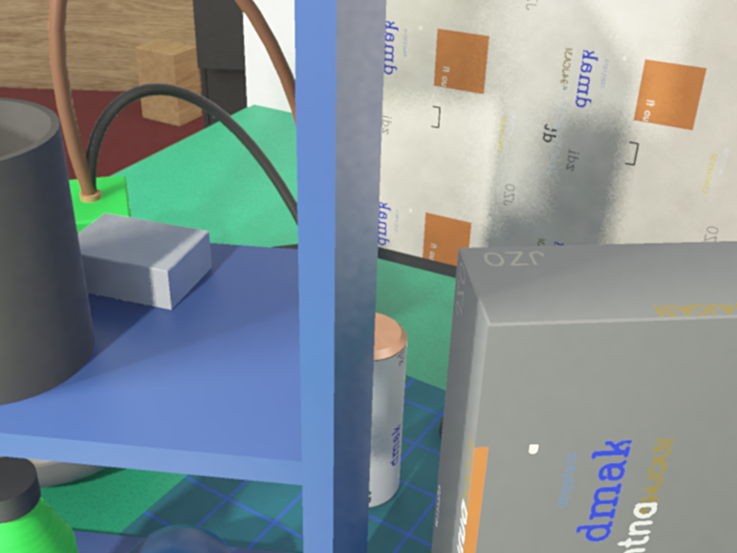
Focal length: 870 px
farther from camera: the surface at (190, 158) or the surface at (144, 248)?
That's the surface at (190, 158).
How far into the scene is the block located at (142, 259), counting from the camera? Measure in cm.
39.2 cm, roughly.
Now determine: the surface at (360, 193) or the surface at (312, 184), which is farther from the camera?
The surface at (360, 193) is further away.
Range to the surface at (384, 340)? Measure in cm.
The depth is 55.4 cm.
please estimate depth for the surface at (517, 44)
Measure in cm.
Close to 58.0 cm.
Would you say the surface at (613, 443) lies more than 14 cm from where the camera is? Write 1 for yes and 0 for no.
1
